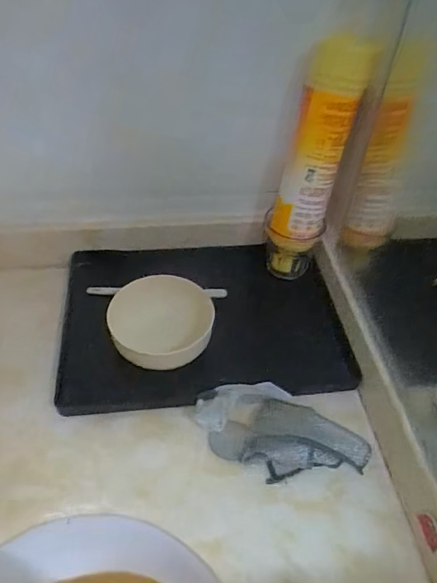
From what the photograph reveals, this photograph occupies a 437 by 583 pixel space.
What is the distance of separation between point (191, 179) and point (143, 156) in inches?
2.45

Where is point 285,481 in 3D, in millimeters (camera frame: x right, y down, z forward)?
(59, 166, 416)

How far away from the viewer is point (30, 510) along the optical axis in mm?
392

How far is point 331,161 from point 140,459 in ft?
1.120

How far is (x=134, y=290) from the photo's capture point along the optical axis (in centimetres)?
50.1

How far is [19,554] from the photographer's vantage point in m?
0.400

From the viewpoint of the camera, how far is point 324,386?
482 millimetres

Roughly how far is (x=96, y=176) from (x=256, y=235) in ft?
0.683

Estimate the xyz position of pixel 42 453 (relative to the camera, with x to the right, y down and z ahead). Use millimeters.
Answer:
(-159, 147, 428)

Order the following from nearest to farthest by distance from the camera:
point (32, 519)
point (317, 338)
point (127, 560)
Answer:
point (32, 519) < point (127, 560) < point (317, 338)

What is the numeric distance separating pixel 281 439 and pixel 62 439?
20.2 centimetres

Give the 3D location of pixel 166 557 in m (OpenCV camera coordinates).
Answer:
(-0.046, 0.236, 0.420)

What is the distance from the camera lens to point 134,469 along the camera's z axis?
0.421m

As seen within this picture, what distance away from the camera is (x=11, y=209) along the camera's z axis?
1.774 feet

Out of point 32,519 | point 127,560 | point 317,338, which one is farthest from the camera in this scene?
point 317,338

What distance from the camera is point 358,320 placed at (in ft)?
1.602

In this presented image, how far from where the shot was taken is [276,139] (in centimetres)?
53.0

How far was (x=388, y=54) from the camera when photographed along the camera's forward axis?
40.7 cm

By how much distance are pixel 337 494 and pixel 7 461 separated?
0.959 feet

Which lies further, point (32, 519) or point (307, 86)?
point (307, 86)

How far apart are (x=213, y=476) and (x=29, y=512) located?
15.7 cm

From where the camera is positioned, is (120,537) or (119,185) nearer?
(120,537)

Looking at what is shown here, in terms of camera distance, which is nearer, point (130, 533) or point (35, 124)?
point (130, 533)
